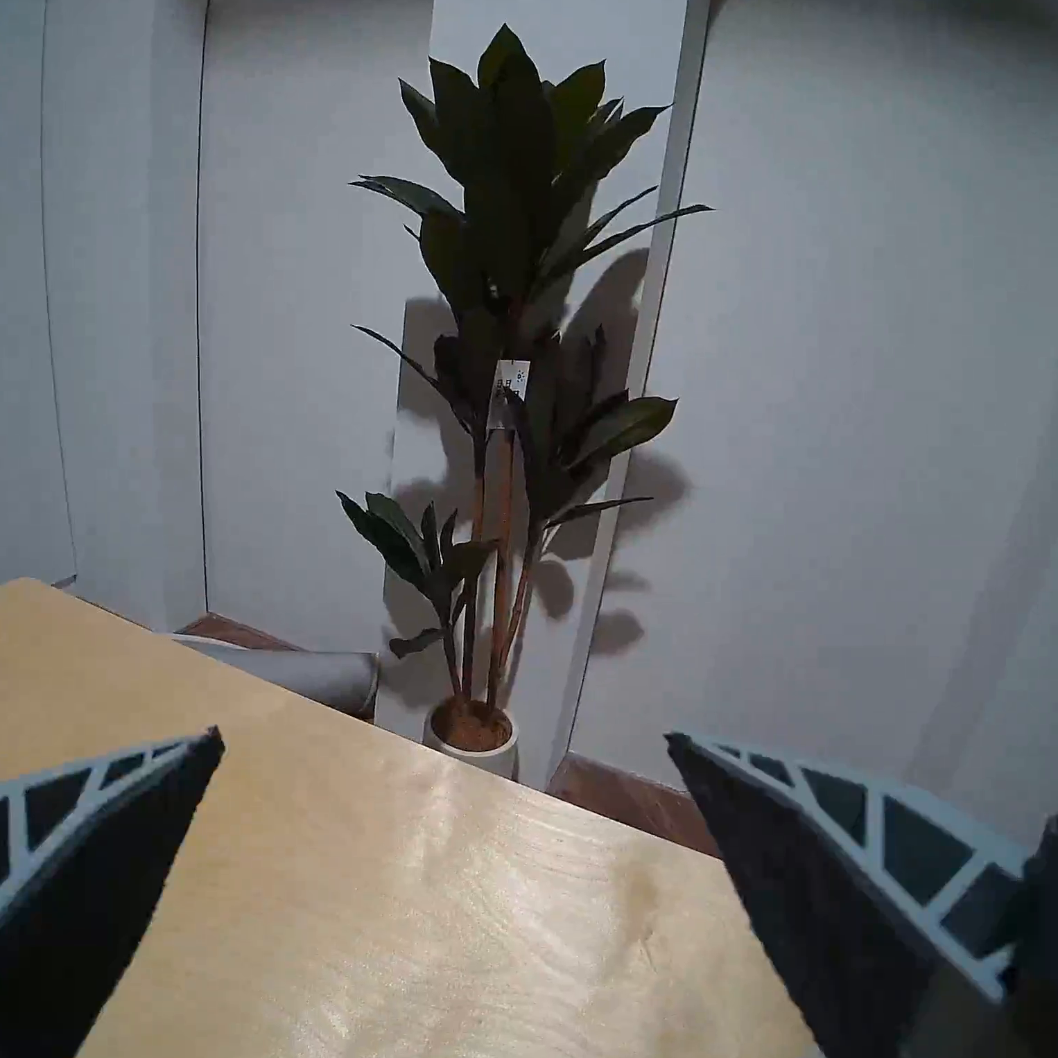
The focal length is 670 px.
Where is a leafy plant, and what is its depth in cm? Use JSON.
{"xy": [525, 144], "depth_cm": 92.6}
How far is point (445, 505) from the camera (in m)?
1.53
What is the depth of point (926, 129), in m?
1.05
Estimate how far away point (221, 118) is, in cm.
166.7
